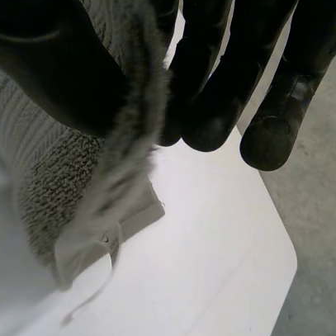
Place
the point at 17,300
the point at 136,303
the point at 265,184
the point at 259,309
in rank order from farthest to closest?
the point at 265,184 → the point at 259,309 → the point at 136,303 → the point at 17,300

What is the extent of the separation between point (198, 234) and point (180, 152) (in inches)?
5.27

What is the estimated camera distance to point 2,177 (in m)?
0.277

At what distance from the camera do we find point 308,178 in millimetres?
696

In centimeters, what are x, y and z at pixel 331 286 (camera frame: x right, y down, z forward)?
(36.4, 26.5, 72.4)

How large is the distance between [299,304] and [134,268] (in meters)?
0.591

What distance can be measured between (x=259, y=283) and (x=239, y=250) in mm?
75

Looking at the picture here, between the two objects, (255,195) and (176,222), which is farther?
(255,195)

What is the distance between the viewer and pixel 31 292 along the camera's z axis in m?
0.262

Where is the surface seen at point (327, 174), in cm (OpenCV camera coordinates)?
(32.9, 1.4, 67.5)

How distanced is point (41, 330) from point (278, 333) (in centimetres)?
74.5

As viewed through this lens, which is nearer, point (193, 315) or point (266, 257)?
point (193, 315)

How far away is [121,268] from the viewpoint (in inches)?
13.33

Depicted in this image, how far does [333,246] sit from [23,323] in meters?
0.654

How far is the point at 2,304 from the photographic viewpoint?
243 mm

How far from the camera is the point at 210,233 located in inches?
19.34

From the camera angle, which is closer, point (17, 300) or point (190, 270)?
point (17, 300)

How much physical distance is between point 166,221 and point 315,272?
48.9 cm

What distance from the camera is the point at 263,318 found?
0.530 meters

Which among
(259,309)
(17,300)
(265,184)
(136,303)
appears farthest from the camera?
(265,184)

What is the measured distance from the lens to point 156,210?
0.416 m

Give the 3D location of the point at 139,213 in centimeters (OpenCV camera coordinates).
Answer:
(-3.4, 5.5, 39.2)

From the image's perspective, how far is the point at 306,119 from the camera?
2.198ft
